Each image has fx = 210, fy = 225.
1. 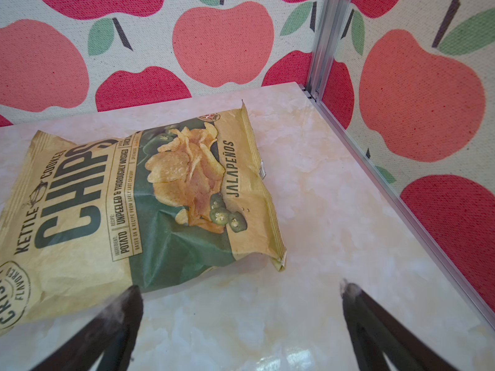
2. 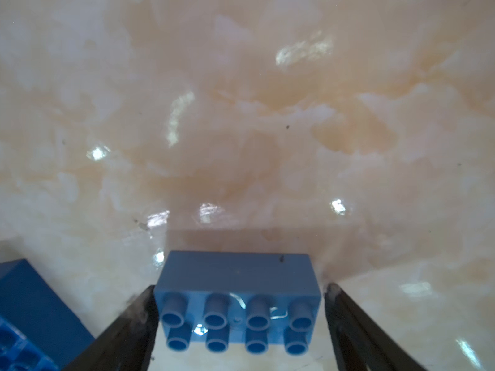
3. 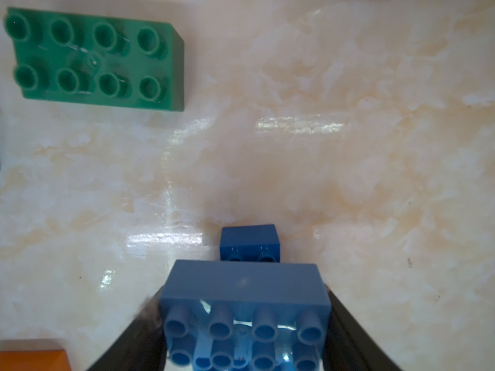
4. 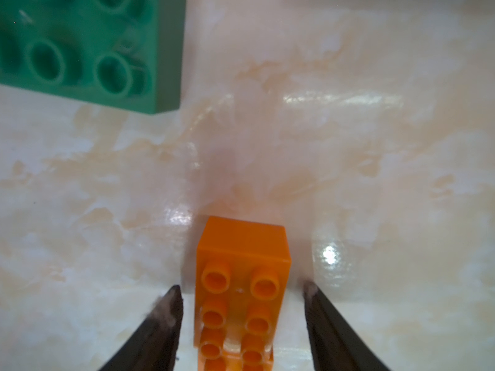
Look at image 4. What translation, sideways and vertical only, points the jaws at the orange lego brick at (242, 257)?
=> Move the gripper 0.0 in right and 1.5 in up.
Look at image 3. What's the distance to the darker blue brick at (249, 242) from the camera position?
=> 4.2 in from the camera.
